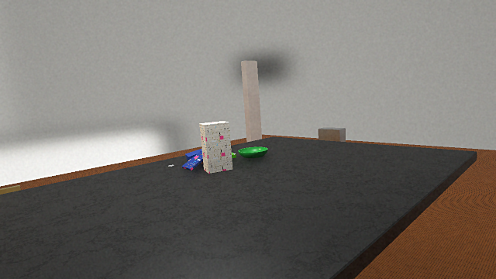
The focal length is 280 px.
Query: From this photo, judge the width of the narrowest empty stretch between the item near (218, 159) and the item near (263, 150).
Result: 106 mm
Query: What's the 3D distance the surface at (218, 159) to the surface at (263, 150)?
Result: 279 mm
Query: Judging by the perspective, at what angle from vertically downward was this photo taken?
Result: 82 degrees
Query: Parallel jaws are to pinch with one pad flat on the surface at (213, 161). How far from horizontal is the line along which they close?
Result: 0 degrees
